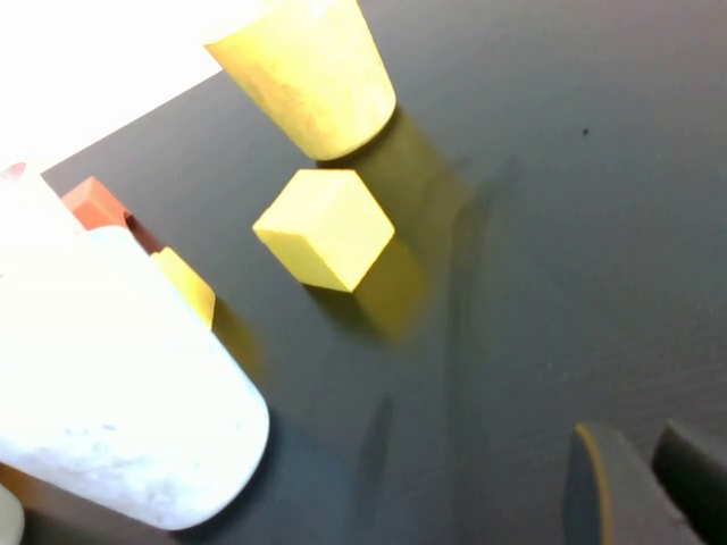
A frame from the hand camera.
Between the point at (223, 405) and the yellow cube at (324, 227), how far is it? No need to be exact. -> 3 inches
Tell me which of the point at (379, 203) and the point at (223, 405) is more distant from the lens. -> the point at (379, 203)
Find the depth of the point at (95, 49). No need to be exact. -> 22 inches
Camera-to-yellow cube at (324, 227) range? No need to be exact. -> 9 inches
